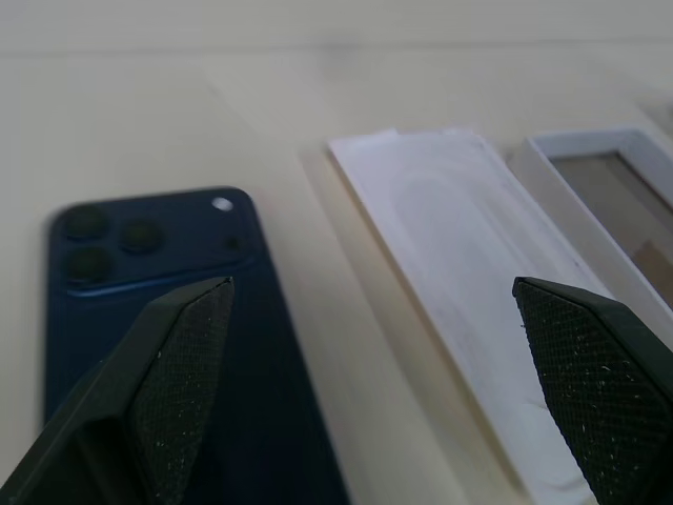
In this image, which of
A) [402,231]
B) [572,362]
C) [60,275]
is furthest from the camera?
[402,231]

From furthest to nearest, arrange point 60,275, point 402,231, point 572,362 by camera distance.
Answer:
1. point 402,231
2. point 60,275
3. point 572,362

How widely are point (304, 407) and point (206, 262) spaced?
62 millimetres

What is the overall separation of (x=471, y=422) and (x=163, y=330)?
118 mm

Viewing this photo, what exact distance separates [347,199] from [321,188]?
0.013 metres

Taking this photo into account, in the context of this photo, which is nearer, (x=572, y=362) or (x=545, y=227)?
(x=572, y=362)

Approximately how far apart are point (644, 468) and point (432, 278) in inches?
4.73

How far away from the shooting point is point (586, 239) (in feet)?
0.655

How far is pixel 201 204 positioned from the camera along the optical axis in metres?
0.164

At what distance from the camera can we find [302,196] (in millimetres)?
192

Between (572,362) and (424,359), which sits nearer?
(572,362)

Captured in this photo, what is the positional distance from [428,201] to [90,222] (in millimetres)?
147

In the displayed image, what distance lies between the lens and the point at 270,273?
154mm

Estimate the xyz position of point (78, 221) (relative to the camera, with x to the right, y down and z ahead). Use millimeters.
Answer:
(-93, -12, 148)

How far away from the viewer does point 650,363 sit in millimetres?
62

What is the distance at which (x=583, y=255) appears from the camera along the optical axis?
20.1 cm

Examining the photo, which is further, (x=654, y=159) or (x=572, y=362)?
(x=654, y=159)

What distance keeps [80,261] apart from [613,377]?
0.152 meters

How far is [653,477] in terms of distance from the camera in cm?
5.9

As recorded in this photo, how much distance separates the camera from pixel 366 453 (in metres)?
0.132

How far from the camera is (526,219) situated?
21.2 cm

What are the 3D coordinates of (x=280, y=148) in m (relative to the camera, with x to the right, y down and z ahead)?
(-0.028, -0.052, 0.207)

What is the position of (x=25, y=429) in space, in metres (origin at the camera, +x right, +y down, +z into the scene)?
(-0.088, 0.050, 0.116)
